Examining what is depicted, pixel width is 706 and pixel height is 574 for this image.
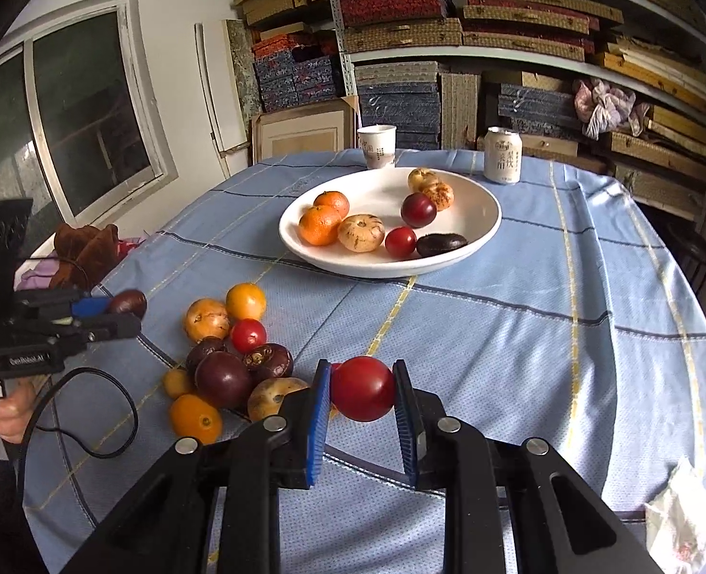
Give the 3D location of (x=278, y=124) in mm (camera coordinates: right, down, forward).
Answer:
(-410, -878, 1393)

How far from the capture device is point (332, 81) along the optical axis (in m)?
1.266

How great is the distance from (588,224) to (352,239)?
314 millimetres

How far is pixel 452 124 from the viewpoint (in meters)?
1.153

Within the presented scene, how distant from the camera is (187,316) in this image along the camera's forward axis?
236 millimetres

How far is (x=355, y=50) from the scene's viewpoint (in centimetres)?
104.8

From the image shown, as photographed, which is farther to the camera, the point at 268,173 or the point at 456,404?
the point at 268,173

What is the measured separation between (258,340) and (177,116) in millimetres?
1498

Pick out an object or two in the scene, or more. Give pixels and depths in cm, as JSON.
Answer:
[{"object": "can", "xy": [503, 155], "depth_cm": 39.4}, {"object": "cup", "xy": [376, 146], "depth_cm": 48.9}]

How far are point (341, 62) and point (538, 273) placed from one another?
1.409m

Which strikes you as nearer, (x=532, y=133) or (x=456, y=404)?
(x=456, y=404)

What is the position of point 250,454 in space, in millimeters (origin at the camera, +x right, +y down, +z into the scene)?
(-27, 43, 64)

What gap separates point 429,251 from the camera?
0.841 feet

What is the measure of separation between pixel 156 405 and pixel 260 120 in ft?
5.474

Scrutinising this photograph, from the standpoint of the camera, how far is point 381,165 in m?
0.517

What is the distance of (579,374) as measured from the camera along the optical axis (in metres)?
0.161

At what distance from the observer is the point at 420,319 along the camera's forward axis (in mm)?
236

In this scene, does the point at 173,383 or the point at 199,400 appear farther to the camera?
the point at 173,383
